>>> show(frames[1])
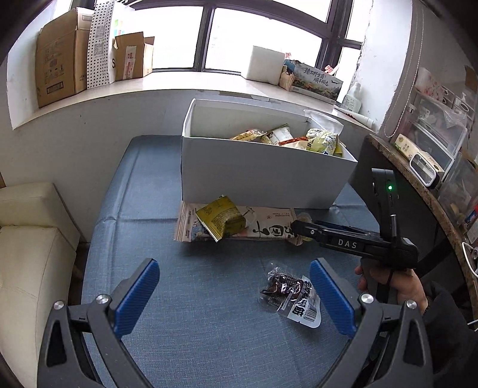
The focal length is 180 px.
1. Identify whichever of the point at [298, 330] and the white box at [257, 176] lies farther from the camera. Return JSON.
{"estimate": "white box at [257, 176]"}
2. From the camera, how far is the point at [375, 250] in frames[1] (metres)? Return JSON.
{"estimate_m": 0.146}
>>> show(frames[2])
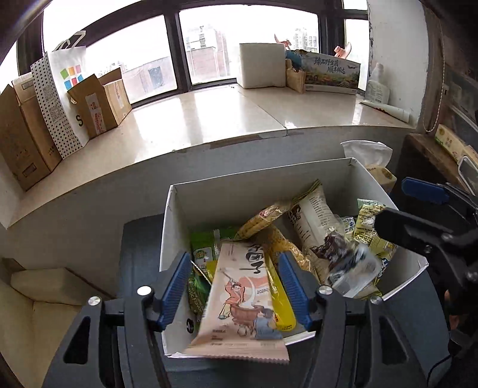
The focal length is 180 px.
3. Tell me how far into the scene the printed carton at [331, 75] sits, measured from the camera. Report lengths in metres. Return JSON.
{"estimate_m": 0.477}
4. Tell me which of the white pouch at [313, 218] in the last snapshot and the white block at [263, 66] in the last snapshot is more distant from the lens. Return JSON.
{"estimate": "white block"}
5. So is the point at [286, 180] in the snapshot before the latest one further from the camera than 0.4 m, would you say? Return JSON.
{"estimate": false}
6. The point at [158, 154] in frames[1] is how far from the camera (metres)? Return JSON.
{"estimate_m": 0.378}
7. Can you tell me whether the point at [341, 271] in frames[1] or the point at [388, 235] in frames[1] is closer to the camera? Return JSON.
{"estimate": "point at [388, 235] in frames[1]"}
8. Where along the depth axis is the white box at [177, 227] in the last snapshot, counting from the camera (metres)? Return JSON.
{"estimate_m": 0.230}
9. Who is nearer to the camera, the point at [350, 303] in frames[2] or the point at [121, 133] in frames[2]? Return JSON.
{"estimate": "point at [350, 303] in frames[2]"}
